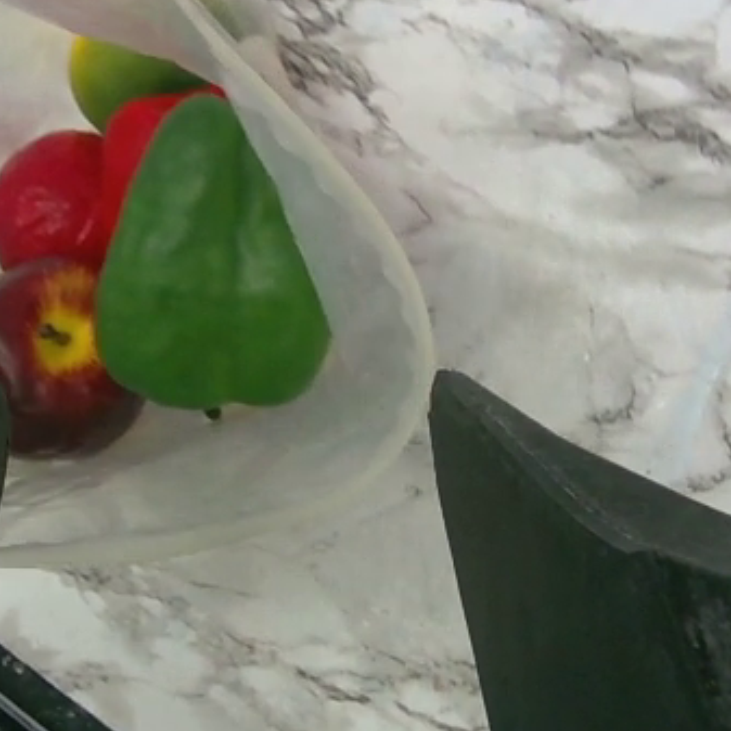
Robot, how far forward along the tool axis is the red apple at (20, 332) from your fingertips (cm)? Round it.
That'd be 9cm.
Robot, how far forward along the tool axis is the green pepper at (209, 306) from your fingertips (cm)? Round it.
That'd be 6cm.
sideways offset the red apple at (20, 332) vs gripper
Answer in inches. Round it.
Just about 3in left.
